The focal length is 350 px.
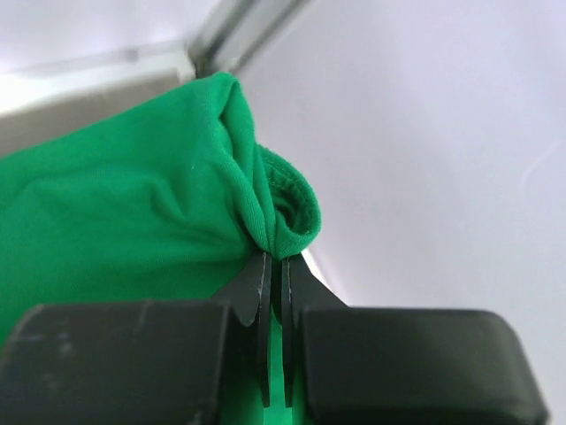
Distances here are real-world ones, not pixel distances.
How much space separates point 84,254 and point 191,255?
0.139 feet

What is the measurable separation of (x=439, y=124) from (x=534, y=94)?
0.126 ft

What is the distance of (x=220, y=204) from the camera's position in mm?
126

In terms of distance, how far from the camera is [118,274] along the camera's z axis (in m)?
0.13

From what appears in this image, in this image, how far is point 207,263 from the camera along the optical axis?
12.7 cm

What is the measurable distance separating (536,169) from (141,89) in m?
0.20

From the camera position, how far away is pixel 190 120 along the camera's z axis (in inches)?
5.38

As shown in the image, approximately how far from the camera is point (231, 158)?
0.13 m

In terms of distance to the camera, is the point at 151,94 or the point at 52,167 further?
the point at 151,94

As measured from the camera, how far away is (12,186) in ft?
0.45

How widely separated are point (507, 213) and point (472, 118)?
4.7 centimetres

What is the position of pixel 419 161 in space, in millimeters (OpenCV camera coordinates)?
(69, -26, 176)

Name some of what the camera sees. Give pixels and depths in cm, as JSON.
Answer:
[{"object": "green cloth", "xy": [133, 212], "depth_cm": 13.3}]

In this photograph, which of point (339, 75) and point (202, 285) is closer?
point (202, 285)

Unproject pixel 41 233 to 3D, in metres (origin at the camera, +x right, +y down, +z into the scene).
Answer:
(-0.093, 0.008, 0.131)

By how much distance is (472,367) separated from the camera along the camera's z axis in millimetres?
31

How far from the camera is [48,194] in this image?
0.13 meters

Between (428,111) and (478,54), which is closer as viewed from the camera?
(478,54)
